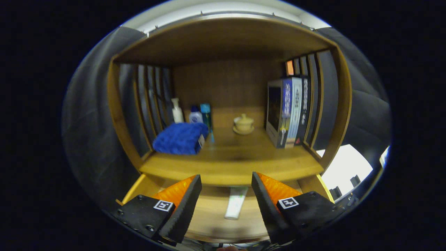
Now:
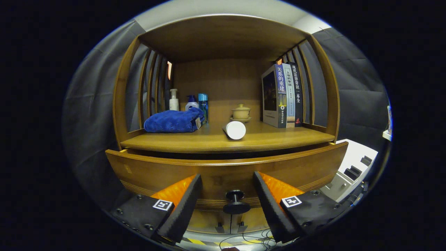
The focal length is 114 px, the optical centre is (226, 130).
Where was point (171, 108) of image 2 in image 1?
[175, 119]
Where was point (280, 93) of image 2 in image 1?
[284, 117]
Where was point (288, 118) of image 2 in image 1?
[288, 140]
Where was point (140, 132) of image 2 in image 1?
[150, 153]
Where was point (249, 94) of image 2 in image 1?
[253, 101]
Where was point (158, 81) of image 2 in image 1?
[156, 95]
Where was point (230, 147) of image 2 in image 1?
[225, 183]
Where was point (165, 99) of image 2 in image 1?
[168, 110]
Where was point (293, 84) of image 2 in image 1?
[301, 104]
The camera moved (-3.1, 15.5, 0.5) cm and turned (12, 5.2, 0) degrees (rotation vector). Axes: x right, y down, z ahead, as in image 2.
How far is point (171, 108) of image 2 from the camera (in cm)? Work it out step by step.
Match in image 1: (175, 119)
Lens distortion: too large to triangulate
Depth by eye ≈ 47.3 cm
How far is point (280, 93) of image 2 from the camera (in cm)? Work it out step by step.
Match in image 1: (284, 117)
Lens distortion: too large to triangulate
Depth by eye ≈ 32.1 cm
